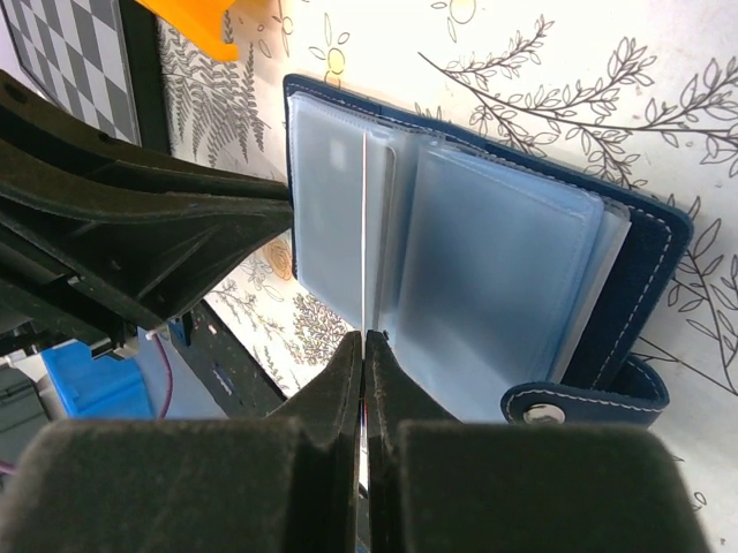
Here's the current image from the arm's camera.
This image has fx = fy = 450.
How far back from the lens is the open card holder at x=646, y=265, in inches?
around 4.2 in
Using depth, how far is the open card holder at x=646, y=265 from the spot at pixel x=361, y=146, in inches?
around 3.7 in
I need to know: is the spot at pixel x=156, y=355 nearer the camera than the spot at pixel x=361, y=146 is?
no
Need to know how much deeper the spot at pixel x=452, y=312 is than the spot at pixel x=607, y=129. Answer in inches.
around 1.7 in
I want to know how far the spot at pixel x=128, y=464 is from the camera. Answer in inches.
around 1.2 in
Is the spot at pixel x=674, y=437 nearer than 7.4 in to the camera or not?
yes
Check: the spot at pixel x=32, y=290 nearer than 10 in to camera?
yes
